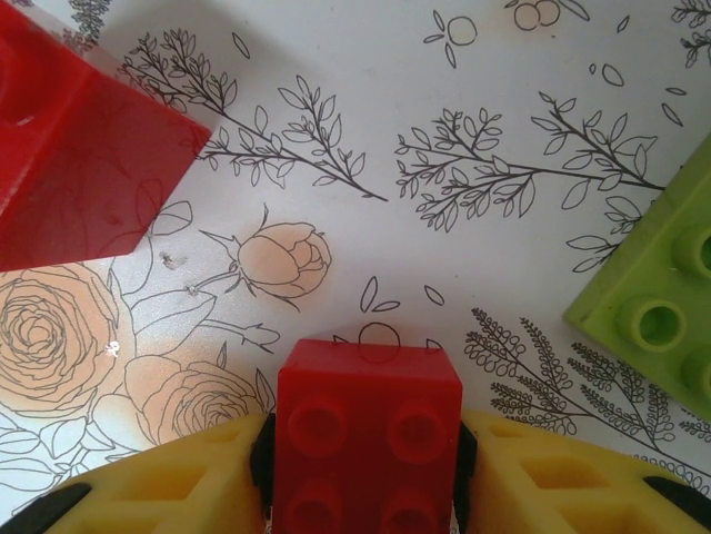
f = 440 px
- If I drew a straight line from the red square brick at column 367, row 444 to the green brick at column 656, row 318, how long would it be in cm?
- approximately 5.8 cm
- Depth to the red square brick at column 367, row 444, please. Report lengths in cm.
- approximately 7.7 cm
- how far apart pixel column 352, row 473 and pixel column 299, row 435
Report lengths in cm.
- approximately 1.2 cm
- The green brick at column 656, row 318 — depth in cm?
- approximately 7.9 cm
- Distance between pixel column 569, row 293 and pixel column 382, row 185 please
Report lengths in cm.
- approximately 4.4 cm
